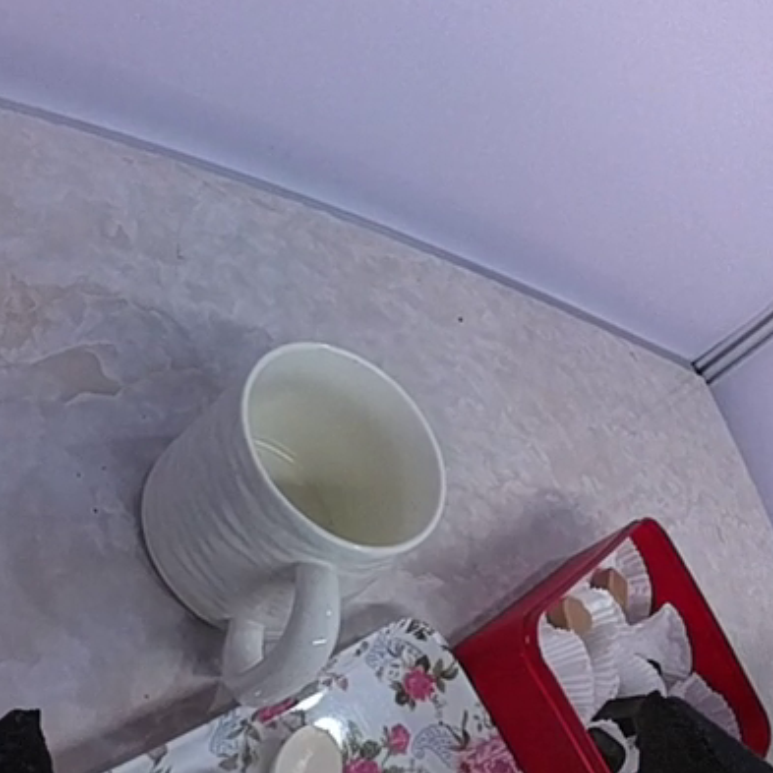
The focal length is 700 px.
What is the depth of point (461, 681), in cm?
30.7
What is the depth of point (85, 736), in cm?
21.7
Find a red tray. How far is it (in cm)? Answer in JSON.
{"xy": [545, 736], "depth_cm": 28.2}
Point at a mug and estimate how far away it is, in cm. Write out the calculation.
Position in the image: (305, 480)
Endpoints: (192, 610), (407, 396)
Apparent span = √((407 - 192)² + (610 - 396)²) = 303 px
Real span ≈ 12.2 cm
Distance from the camera = focal length × real span / apparent span = 700 × 12.2 / 303 = 28.2 cm
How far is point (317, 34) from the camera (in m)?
0.412
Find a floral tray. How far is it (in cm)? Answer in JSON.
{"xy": [427, 760], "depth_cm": 28.6}
